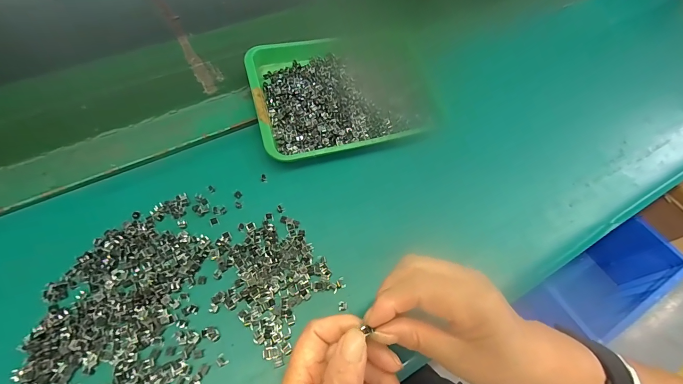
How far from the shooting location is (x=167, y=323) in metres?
0.272

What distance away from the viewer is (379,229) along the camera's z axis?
37.1 cm

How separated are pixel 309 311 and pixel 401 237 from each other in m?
0.135

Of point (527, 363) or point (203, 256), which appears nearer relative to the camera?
point (527, 363)

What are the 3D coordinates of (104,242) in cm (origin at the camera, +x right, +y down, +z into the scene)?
(-21.3, 4.6, 30.0)

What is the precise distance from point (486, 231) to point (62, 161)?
447 mm

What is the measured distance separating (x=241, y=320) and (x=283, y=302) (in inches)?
1.45

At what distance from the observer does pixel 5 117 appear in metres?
0.521

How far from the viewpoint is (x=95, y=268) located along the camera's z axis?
28.8 centimetres

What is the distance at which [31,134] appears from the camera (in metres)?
0.551

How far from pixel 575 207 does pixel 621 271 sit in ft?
3.266

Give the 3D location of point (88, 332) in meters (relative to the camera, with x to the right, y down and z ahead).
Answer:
(-0.198, 0.110, 0.262)

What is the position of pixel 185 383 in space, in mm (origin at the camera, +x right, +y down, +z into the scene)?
(-118, 144, 251)

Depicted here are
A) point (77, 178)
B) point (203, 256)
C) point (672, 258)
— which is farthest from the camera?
point (672, 258)

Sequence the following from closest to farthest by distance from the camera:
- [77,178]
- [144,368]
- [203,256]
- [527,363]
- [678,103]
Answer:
[527,363] → [144,368] → [203,256] → [77,178] → [678,103]

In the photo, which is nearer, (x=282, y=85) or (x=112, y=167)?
(x=112, y=167)

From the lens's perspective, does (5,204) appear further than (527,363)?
Yes

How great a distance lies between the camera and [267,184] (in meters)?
0.352

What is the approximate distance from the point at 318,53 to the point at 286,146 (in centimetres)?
15.5

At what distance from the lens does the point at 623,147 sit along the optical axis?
401 millimetres

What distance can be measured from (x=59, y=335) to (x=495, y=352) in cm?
31.5

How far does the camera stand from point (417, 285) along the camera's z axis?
20.3 centimetres

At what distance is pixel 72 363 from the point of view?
0.827 ft
